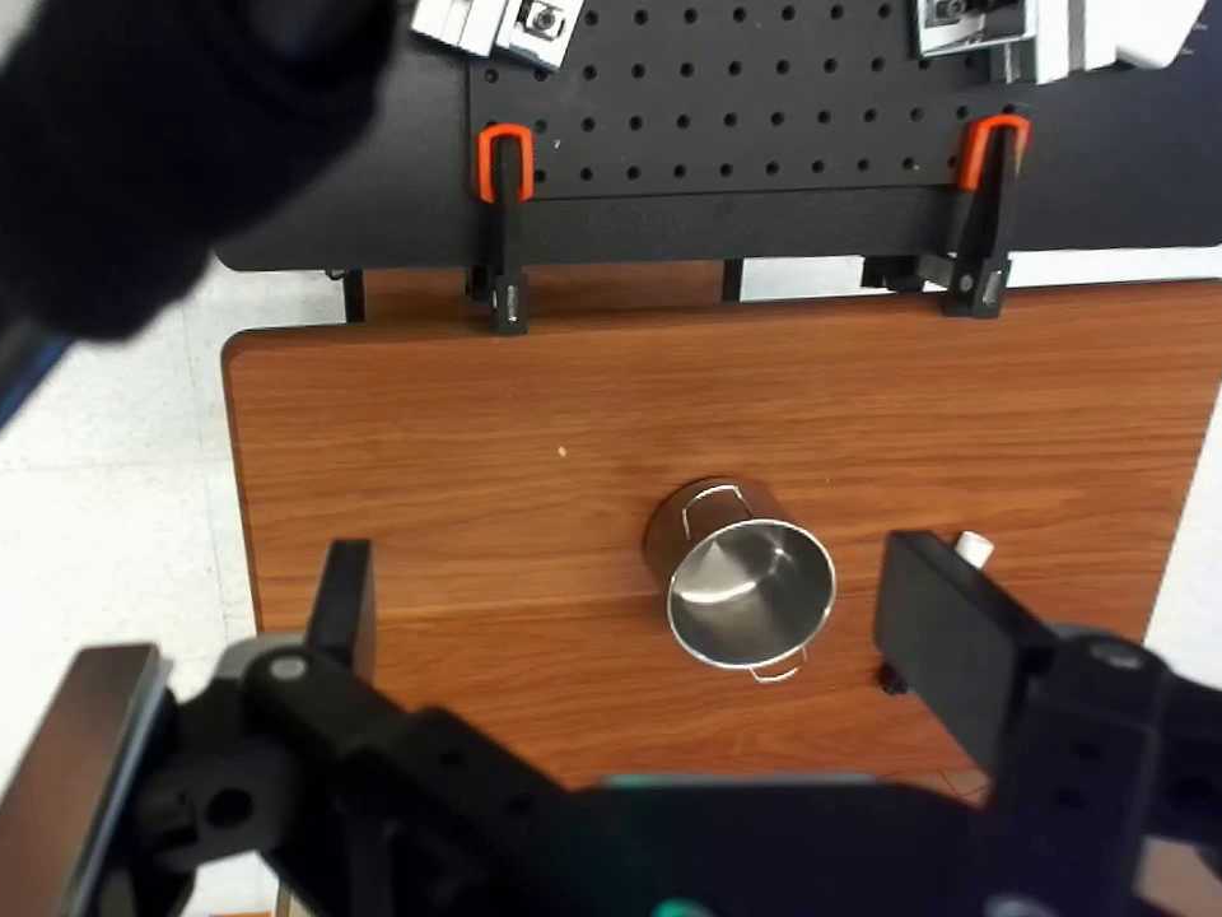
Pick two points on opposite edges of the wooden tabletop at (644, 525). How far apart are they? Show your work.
True size ≈ 60.6 cm
Endpoints: (242, 516), (1174, 537)
Apparent size = √((1174 − 242)² + (537 − 516)²) = 932 px
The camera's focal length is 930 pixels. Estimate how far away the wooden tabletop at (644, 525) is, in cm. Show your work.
Distance from the camera = focal length × true size ÷ apparent size = 930 × 60.6 ÷ 932 = 60.5 cm
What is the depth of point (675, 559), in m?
0.534
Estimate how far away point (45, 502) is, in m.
1.390
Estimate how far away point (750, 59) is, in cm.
48.6
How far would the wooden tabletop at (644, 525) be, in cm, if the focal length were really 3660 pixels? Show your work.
Distance from the camera = focal length × true size ÷ apparent size = 3660 × 60.6 ÷ 932 = 238.0 cm
